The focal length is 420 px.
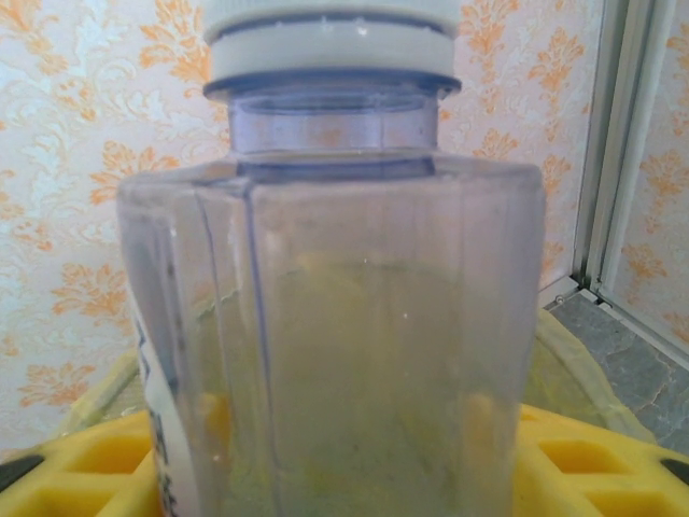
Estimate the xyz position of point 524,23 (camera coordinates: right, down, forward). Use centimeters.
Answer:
(14.4, -18.9, 34.0)

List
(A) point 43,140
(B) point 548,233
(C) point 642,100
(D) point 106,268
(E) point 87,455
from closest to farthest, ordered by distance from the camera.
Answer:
(E) point 87,455 → (A) point 43,140 → (D) point 106,268 → (C) point 642,100 → (B) point 548,233

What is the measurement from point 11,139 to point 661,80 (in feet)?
1.644

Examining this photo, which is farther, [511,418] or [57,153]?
[57,153]

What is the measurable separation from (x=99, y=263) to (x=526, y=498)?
31.4cm

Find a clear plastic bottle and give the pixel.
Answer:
(334, 302)

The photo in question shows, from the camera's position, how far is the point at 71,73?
235 millimetres

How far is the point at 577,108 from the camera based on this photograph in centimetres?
41.7

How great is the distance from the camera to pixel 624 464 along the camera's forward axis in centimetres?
6.3

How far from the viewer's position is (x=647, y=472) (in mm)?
60

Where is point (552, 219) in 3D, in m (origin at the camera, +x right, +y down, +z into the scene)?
(0.242, -0.042, 0.497)

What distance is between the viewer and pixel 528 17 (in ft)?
1.112

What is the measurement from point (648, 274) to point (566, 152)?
0.187 metres

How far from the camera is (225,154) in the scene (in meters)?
0.296

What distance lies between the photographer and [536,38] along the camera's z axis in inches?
13.88

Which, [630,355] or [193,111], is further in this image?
[630,355]

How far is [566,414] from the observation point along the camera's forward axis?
0.575ft

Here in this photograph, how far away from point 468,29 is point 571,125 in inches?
6.86
